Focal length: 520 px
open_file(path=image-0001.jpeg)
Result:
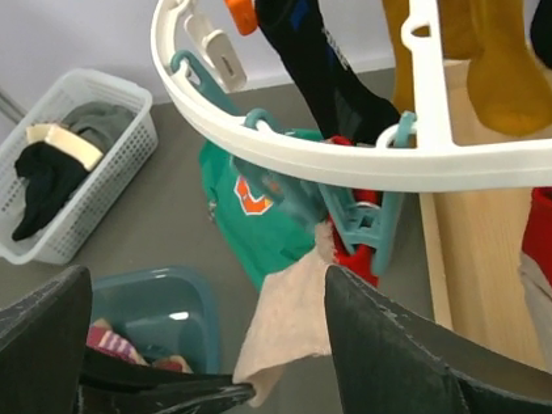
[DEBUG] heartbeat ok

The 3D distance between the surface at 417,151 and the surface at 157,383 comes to 23 centimetres.
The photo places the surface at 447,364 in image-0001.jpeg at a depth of 8 centimetres.
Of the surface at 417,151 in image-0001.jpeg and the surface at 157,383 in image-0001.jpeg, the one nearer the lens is the surface at 417,151 in image-0001.jpeg.
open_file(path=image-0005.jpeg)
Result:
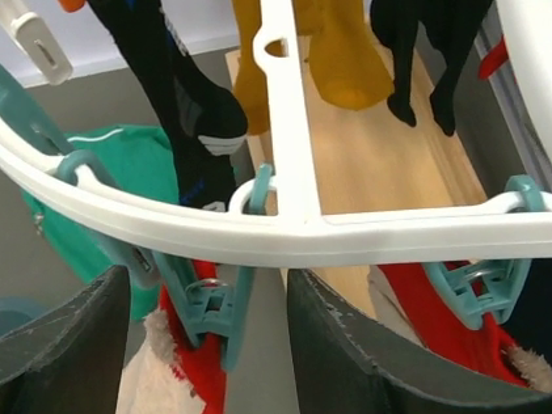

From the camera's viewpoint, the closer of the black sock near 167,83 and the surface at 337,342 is the surface at 337,342.
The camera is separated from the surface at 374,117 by 69 centimetres.
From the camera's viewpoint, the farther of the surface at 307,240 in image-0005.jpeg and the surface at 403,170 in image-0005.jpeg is the surface at 403,170 in image-0005.jpeg.
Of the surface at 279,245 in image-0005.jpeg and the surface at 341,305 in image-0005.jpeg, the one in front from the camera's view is the surface at 341,305 in image-0005.jpeg.
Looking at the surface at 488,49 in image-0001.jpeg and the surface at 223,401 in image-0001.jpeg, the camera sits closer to the surface at 223,401 in image-0001.jpeg.
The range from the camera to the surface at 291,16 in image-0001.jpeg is 38 centimetres.
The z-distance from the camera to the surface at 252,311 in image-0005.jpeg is 60 centimetres.
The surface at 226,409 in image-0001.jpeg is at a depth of 34 centimetres.
